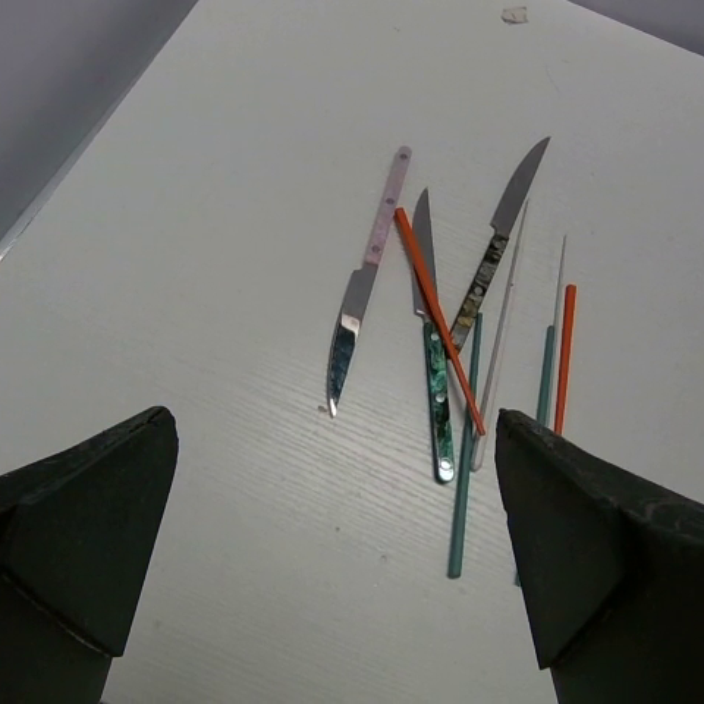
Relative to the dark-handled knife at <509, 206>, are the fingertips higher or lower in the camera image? Lower.
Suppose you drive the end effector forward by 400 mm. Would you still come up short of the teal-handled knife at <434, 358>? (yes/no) No.
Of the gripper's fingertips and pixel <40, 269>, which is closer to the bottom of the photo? The gripper's fingertips.
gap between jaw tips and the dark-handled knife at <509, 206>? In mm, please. 376 mm.
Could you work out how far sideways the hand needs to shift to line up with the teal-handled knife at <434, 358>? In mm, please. Right: 61 mm.
